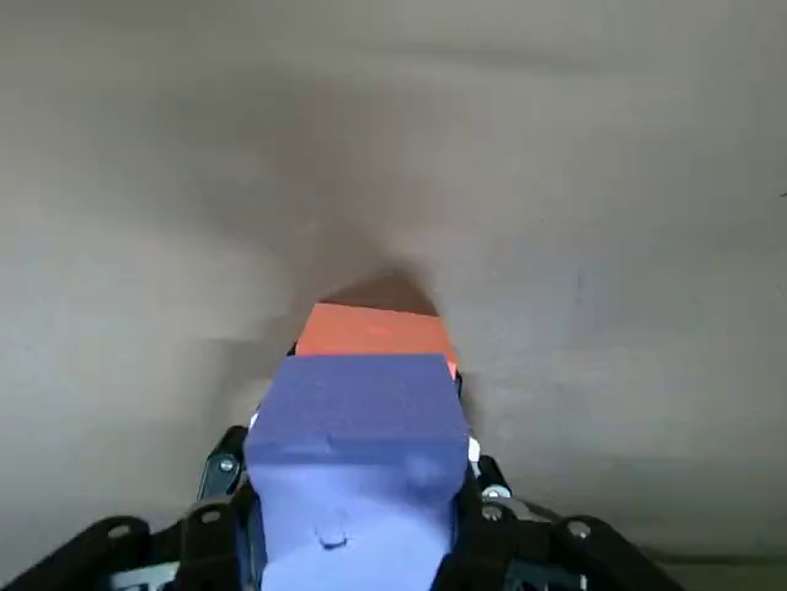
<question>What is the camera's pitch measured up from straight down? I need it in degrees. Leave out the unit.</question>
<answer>15</answer>
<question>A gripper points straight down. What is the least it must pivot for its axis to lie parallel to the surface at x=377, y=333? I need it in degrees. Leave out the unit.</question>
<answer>7</answer>
